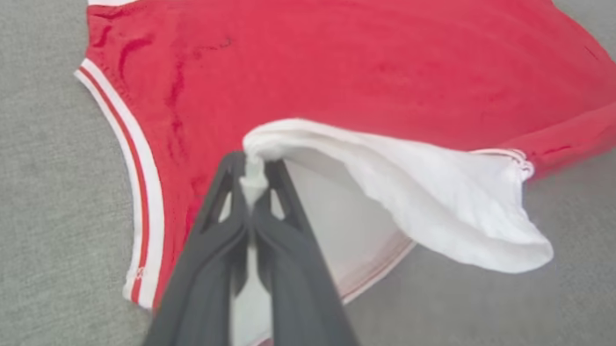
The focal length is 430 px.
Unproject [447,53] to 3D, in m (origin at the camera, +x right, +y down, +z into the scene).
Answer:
(0.113, -0.098, 0.354)

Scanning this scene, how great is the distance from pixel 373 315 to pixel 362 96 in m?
0.147

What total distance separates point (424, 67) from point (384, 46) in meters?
0.035

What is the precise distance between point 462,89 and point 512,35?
10.2 cm

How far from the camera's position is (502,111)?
330 millimetres

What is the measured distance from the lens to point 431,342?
24.0cm

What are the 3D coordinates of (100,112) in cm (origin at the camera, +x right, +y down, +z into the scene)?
(-12.9, -3.7, 25.8)

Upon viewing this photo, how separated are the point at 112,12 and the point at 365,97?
0.643ft

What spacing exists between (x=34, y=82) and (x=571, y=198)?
367 millimetres

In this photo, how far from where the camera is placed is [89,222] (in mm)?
223

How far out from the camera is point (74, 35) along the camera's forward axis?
291 mm

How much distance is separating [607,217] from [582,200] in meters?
0.021

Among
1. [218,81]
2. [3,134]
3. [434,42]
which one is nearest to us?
[3,134]

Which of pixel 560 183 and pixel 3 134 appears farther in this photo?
pixel 560 183

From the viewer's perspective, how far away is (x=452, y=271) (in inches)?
10.32

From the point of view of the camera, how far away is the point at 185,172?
0.801 feet

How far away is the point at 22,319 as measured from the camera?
0.638ft

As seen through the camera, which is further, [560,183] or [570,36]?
[570,36]

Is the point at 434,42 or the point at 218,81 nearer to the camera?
the point at 218,81

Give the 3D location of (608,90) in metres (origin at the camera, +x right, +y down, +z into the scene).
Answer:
(0.256, -0.071, 0.379)

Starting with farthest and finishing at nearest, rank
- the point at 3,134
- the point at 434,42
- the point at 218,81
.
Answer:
1. the point at 434,42
2. the point at 218,81
3. the point at 3,134

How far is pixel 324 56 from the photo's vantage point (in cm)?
32.2

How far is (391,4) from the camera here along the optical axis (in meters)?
0.377
